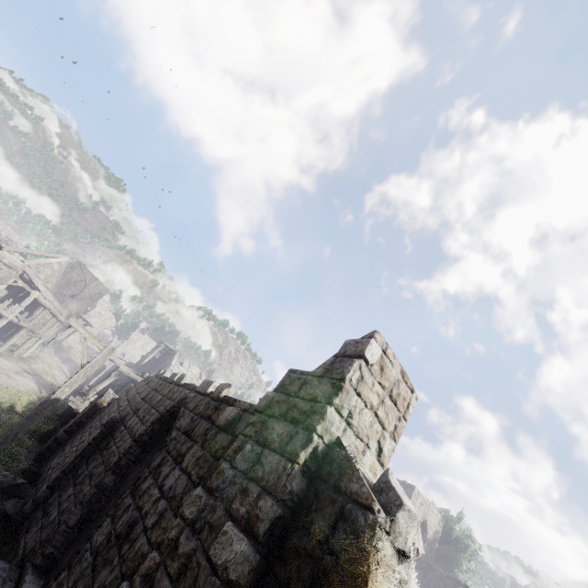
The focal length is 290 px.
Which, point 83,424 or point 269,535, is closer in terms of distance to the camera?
point 269,535

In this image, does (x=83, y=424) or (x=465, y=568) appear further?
(x=465, y=568)

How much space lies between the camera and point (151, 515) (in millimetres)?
4484

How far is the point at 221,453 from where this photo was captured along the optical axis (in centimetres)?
455

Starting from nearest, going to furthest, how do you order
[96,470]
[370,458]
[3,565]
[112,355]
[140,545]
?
[370,458]
[140,545]
[3,565]
[96,470]
[112,355]

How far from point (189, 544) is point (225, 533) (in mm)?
599

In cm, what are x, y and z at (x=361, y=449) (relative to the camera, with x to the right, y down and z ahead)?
(82, 188, 355)

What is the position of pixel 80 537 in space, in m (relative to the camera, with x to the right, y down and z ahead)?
(-4.53, 5.15, 6.23)

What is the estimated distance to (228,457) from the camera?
3799mm

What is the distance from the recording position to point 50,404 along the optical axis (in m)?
7.69

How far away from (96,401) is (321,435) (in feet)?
48.2

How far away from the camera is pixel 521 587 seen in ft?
230

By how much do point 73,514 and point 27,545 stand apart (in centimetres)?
154

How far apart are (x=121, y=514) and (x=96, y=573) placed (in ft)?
2.87

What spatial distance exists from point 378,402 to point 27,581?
7.66m

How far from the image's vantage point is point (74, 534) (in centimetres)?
636

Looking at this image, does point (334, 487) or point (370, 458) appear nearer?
point (334, 487)

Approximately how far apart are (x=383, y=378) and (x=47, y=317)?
48991 millimetres

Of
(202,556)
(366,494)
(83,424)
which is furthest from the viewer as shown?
(83,424)

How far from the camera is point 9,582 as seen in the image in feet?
18.6

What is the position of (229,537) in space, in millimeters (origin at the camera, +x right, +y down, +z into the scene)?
(-603, 2263, 2738)

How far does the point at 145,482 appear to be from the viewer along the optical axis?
539 cm

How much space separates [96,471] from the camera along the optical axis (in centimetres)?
759
